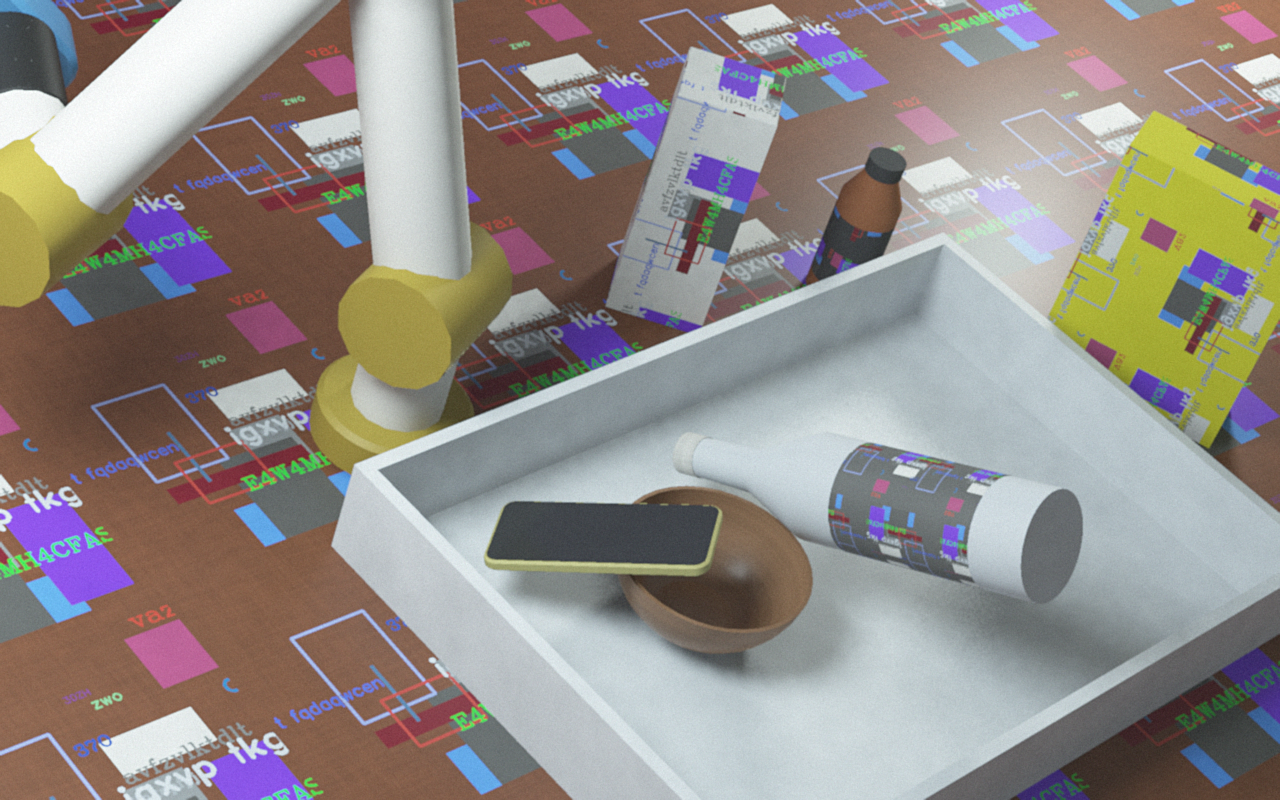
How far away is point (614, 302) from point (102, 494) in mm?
465

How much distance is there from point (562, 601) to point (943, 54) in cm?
87.8

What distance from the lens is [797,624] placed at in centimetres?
193.0

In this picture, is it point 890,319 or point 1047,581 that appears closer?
point 1047,581

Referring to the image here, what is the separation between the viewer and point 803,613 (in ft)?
6.365

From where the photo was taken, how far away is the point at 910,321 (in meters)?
2.232

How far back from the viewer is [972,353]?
220.9 centimetres

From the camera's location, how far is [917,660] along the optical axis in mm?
1936

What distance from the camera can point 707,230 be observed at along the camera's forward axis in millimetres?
2085

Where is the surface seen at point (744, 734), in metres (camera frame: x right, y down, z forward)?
(0.068, 0.219, 1.837)

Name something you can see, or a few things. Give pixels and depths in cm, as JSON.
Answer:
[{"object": "phone", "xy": [604, 538], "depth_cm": 184.6}]

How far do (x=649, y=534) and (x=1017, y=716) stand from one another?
0.293m

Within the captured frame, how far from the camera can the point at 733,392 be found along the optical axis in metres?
2.102

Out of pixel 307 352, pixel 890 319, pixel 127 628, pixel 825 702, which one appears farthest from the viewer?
pixel 890 319

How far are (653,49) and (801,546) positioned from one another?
2.199 ft

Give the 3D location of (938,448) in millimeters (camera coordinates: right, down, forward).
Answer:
(225, 37, 2119)

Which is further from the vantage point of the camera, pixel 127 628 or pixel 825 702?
pixel 825 702

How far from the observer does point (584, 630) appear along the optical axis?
6.130 ft
